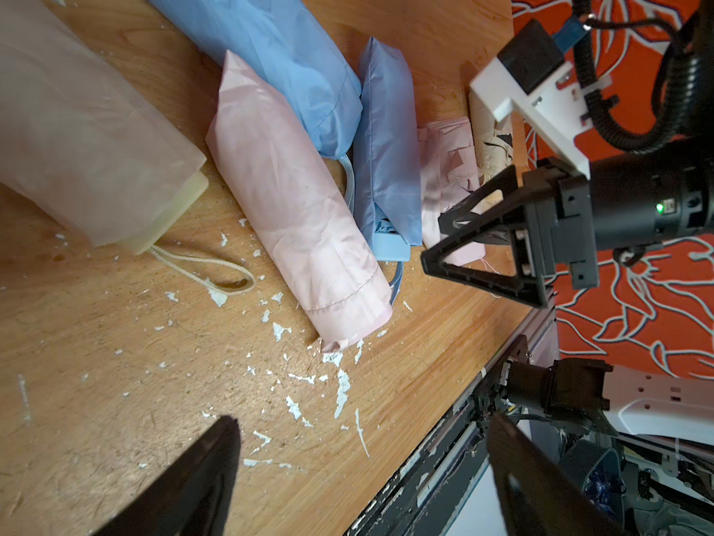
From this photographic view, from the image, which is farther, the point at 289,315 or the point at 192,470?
the point at 289,315

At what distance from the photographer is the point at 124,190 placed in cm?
13.0

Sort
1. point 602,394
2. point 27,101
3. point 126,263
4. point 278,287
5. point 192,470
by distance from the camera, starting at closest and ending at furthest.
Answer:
point 192,470 → point 27,101 → point 126,263 → point 278,287 → point 602,394

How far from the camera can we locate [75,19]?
0.154 m

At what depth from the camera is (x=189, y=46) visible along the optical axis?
0.189 meters

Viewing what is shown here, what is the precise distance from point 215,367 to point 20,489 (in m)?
0.092

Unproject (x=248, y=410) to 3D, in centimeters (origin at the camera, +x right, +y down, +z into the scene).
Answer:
(-7.6, 9.4, 21.7)

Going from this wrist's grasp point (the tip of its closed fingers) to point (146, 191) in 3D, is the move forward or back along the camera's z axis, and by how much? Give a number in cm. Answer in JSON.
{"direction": "forward", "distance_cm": 3.9}

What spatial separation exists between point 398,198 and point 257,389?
17.7 centimetres

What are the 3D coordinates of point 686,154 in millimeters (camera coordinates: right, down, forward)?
(189, -61, 166)

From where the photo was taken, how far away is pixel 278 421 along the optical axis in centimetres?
23.3

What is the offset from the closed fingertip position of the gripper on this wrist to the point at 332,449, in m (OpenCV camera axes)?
(-0.023, 0.100, 0.170)

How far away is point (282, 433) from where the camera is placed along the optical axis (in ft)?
0.770

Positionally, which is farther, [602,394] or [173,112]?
[602,394]

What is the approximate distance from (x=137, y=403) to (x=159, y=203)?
0.364 ft

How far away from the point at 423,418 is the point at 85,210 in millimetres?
350

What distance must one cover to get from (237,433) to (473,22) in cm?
56.9

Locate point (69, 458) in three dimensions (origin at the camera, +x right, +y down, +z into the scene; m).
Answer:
(-0.144, 0.089, 0.157)

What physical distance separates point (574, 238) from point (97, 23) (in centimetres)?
29.1

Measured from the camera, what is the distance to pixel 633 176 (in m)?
0.176

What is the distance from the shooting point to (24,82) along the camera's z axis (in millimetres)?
110

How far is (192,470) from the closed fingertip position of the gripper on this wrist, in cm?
4.7

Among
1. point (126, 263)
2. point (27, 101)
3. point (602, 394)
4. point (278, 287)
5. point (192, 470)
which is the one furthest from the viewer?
point (602, 394)

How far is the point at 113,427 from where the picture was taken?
6.60 inches

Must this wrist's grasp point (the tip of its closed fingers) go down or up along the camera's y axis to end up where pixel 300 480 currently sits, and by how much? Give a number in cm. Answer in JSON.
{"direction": "down", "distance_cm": 11.1}

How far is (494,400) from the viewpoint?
457 millimetres

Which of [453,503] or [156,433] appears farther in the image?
[453,503]
